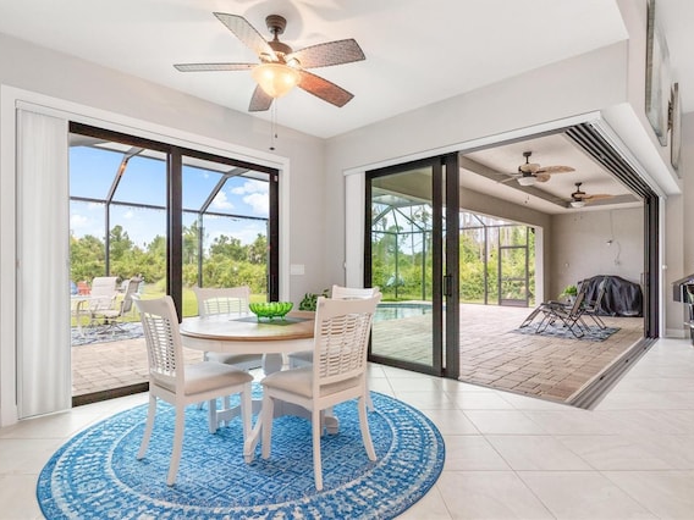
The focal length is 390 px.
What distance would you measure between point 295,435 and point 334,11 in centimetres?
278

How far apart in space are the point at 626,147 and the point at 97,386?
5584 mm

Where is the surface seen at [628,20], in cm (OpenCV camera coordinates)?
(197, -168, 272)

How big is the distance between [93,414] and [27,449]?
0.58m

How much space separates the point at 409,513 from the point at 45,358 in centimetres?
284

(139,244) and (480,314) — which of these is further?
(480,314)

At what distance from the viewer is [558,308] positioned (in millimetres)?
6664

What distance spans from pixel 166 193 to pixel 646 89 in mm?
4422

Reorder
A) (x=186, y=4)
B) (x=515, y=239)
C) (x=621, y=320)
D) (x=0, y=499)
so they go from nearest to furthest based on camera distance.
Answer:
(x=0, y=499)
(x=186, y=4)
(x=621, y=320)
(x=515, y=239)

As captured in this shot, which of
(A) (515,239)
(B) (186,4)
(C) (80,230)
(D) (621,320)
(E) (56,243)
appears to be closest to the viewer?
(B) (186,4)

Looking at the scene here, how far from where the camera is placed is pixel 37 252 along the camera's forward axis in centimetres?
290

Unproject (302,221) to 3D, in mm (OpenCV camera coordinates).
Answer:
(-548, -474, 4780)

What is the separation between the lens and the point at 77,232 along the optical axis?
3.59 metres

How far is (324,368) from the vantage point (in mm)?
2101

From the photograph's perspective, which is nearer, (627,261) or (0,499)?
(0,499)

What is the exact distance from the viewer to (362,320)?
2.24 meters

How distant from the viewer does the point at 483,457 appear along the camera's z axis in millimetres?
2264

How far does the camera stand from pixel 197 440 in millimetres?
2493

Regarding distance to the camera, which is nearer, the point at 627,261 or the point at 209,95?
the point at 209,95

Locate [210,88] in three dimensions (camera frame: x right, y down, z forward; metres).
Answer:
(-1.26, -1.59, 3.60)

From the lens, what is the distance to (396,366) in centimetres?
434

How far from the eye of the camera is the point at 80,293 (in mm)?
4023

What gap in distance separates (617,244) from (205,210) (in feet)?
33.8
